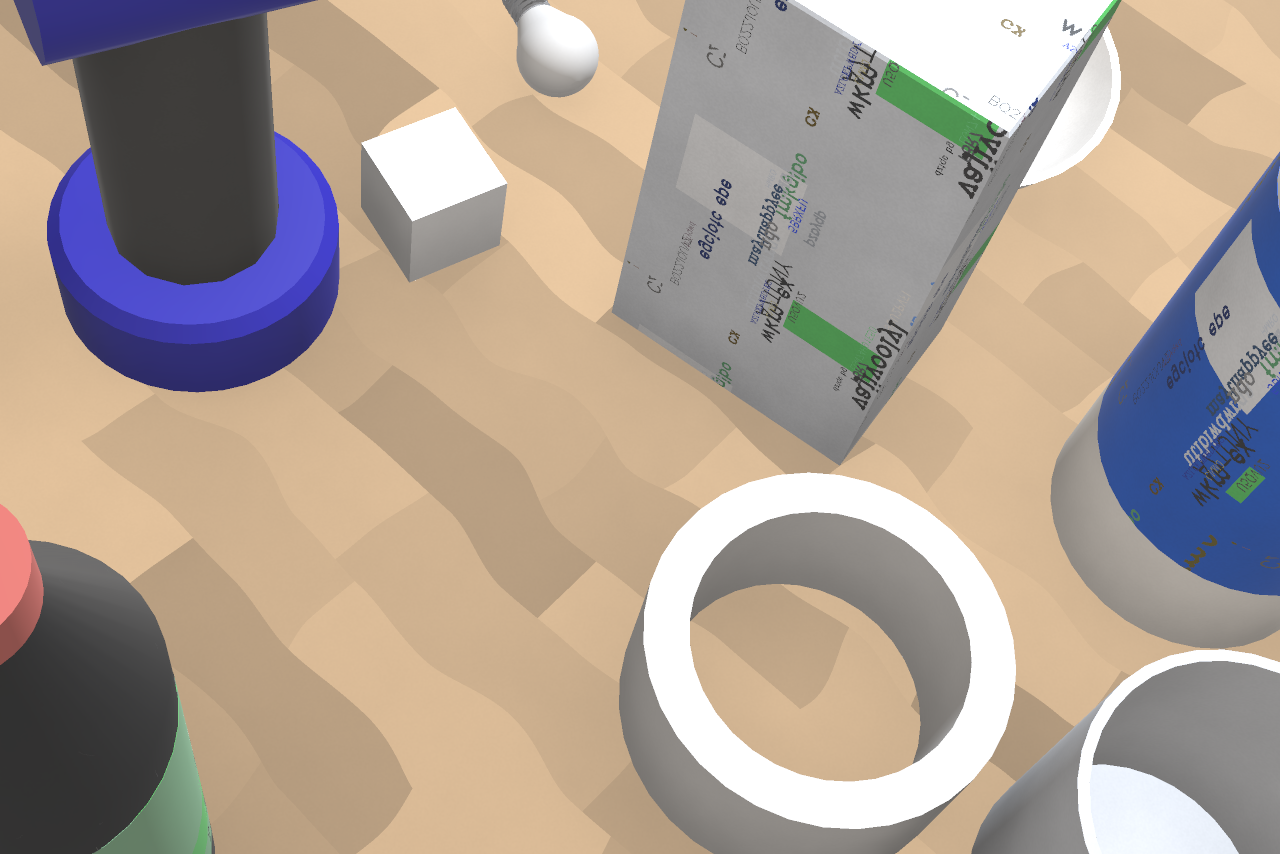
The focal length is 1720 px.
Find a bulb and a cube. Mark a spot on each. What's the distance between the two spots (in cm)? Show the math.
Bulb: at (552, 48), depth: about 57.0 cm
Cube: at (432, 193), depth: about 52.5 cm
Difference across the image: about 6.4 cm
Depth difference = 57.0 - 52.5 = 4.5 cm
Straight-line distance = sqrt(difference across the image^2 + depth difference^2) = sqrt(6.4^2 + 4.5^2) = 7.8 cm
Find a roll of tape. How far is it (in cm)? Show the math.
Position in the image: (870, 574)
Edges: (623, 663), (1015, 663)
Apparent span = 1015 - 623 = 392 px
True span: about 10.5 cm
Depth = focal length * true span / apparent span = 1720 * 10.5 / 392 = 46.1 cm
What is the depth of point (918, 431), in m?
0.547
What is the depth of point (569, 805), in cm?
47.1
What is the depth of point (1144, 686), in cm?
43.0
